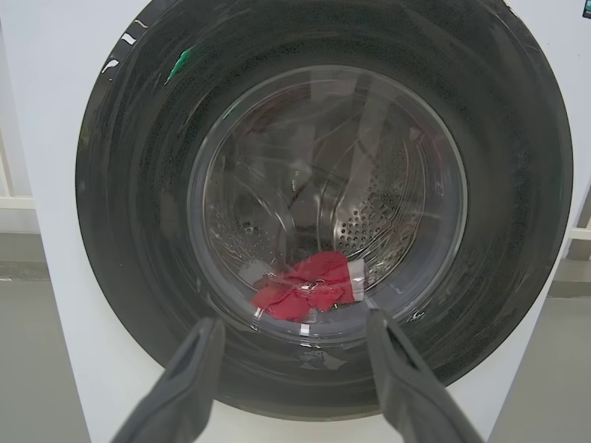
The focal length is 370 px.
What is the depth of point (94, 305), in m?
0.369
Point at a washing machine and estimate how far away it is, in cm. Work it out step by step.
Pixel: (297, 147)
Edge pixels: (44, 243), (562, 243)
Apparent size = 562 - 44 = 518 px
Physical size ≈ 49.2 cm
Distance from the camera = focal length × physical size / apparent size = 370 × 49.2 / 518 = 35.1 cm
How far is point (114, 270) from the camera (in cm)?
33.1
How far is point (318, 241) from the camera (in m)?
0.451
